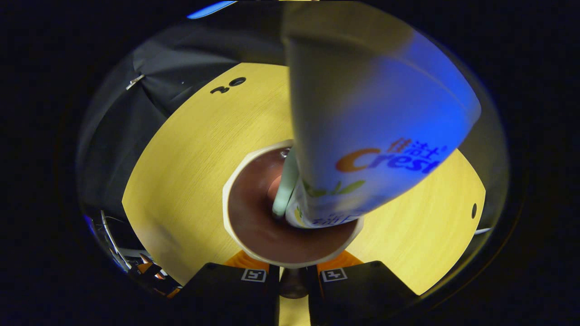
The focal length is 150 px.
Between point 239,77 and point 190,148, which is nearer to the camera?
point 190,148

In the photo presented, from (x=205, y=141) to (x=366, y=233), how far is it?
375 millimetres

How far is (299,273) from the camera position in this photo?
2.63 inches

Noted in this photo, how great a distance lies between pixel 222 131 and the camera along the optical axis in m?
0.28

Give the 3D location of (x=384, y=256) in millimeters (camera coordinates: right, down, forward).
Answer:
(162, 175, 163)

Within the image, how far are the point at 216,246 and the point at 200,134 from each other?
0.28 metres

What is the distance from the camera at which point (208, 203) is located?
0.23m

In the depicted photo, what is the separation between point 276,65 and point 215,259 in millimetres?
604

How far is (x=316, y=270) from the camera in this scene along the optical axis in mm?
64

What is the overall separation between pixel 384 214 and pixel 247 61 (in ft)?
2.15

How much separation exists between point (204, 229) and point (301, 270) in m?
0.23

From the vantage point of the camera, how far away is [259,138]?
0.27m

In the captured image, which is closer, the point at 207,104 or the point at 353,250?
the point at 353,250

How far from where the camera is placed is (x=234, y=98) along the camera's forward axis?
320 millimetres

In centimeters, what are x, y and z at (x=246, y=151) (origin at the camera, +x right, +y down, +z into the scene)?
(-8.1, -3.4, 25.9)

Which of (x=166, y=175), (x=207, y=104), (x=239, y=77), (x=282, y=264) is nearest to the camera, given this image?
(x=282, y=264)

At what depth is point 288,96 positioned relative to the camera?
0.30 metres

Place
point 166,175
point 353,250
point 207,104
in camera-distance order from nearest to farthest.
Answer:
1. point 353,250
2. point 166,175
3. point 207,104

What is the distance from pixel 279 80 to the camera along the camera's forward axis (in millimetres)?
330

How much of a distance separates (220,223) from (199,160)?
156 millimetres

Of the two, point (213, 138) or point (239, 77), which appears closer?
point (213, 138)

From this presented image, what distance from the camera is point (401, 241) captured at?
0.549ft

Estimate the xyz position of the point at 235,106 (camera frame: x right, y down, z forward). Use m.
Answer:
(-0.133, -0.166, 0.308)
